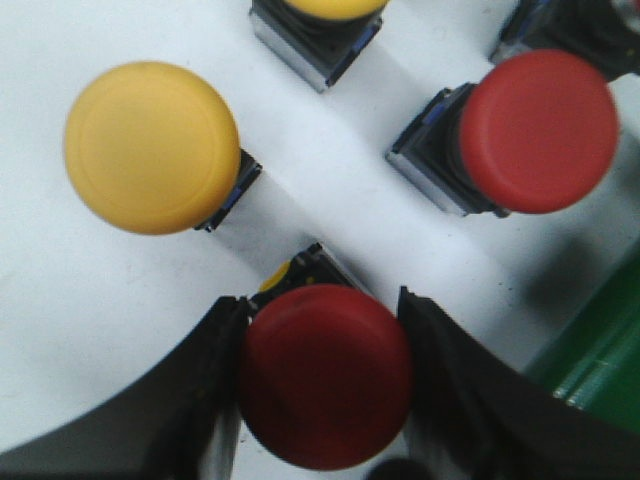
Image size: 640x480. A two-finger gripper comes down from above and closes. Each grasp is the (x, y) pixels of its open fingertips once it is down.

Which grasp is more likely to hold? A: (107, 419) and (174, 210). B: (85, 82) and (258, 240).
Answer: B

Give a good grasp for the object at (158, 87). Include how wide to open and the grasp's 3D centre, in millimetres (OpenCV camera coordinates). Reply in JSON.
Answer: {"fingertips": [[138, 262], [214, 54]], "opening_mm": 62, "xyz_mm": [-40, -16, 137]}

